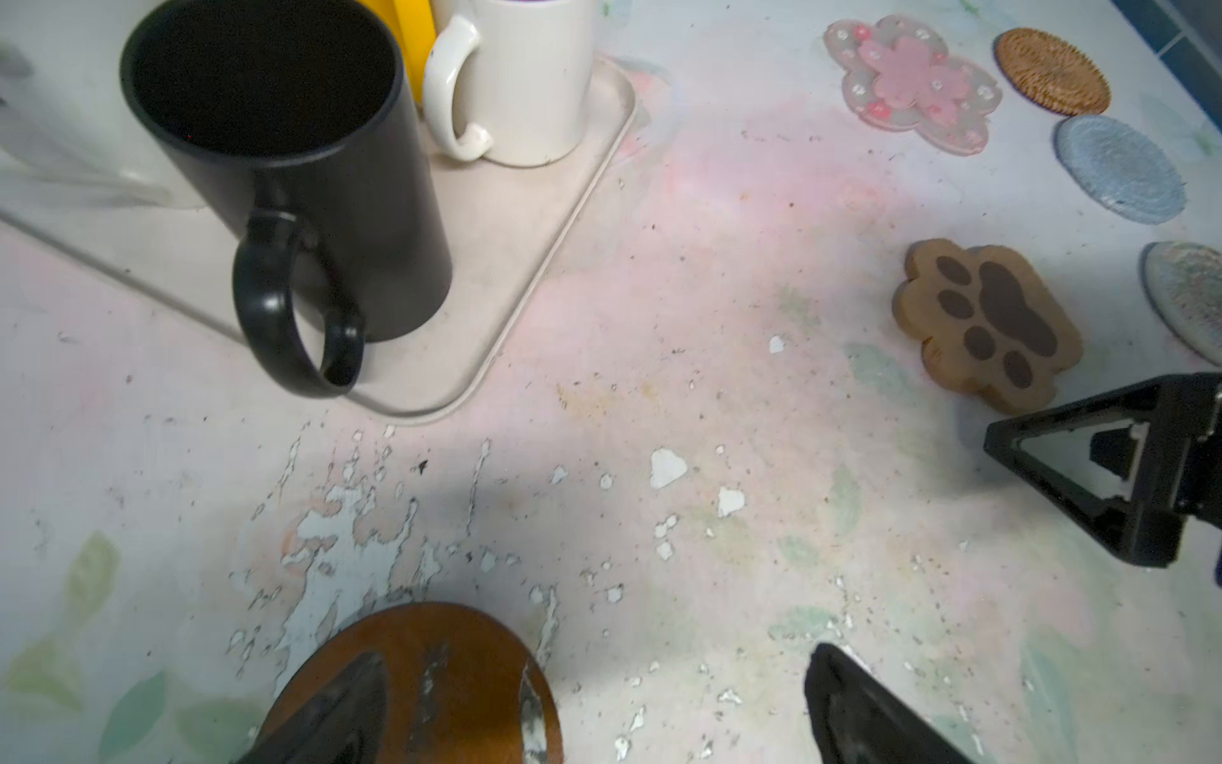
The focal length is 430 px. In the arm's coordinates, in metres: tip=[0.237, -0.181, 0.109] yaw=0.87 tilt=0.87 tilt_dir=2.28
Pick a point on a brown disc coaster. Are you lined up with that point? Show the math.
Brown disc coaster: at (450, 682)
Going straight down, the gripper lands at: (555, 622)
Error right in the image: about -0.041 m
Error up in the image: about -0.019 m
Image right, in the arm's axes = (cos(yaw), sin(yaw)) = (cos(0.87), sin(0.87)) = (0.645, 0.764)
Image up, in the arm's axes = (-sin(yaw), cos(yaw)) = (-0.764, 0.645)
Move = error right * image right + error up * image up = -0.041 * (0.645, 0.764) + (-0.019) * (-0.764, 0.645) = (-0.012, -0.044) m
Target = tip + move = (0.237, -0.181) + (-0.012, -0.044) = (0.225, -0.225) m
Length of the move = sqrt((-0.012)^2 + (-0.044)^2) = 0.046 m
Lined up (within 0.02 m)? 0.046 >= 0.02, so no
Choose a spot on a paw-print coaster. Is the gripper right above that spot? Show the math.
Paw-print coaster: at (985, 325)
Going straight down, the gripper lands at: (555, 622)
Error right in the image: about 0.270 m
Error up in the image: about 0.160 m
Image right, in the arm's axes = (cos(yaw), sin(yaw)) = (cos(0.87), sin(0.87)) = (0.645, 0.764)
Image up, in the arm's axes = (-sin(yaw), cos(yaw)) = (-0.764, 0.645)
Move = error right * image right + error up * image up = 0.270 * (0.645, 0.764) + 0.160 * (-0.764, 0.645) = (0.052, 0.309) m
Target = tip + move = (0.237, -0.181) + (0.052, 0.309) = (0.289, 0.128) m
Length of the move = sqrt(0.052^2 + 0.309^2) = 0.313 m
Lined up (within 0.02 m)? 0.313 >= 0.02, so no
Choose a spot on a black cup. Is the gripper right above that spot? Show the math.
Black cup: at (284, 165)
Going straight down, the gripper lands at: (555, 622)
Error right in the image: about -0.091 m
Error up in the image: about 0.118 m
Image right, in the arm's axes = (cos(yaw), sin(yaw)) = (cos(0.87), sin(0.87)) = (0.645, 0.764)
Image up, in the arm's axes = (-sin(yaw), cos(yaw)) = (-0.764, 0.645)
Move = error right * image right + error up * image up = -0.091 * (0.645, 0.764) + 0.118 * (-0.764, 0.645) = (-0.149, 0.007) m
Target = tip + move = (0.237, -0.181) + (-0.149, 0.007) = (0.088, -0.174) m
Length of the move = sqrt((-0.149)^2 + 0.007^2) = 0.149 m
Lined up (within 0.02 m)? 0.149 >= 0.02, so no
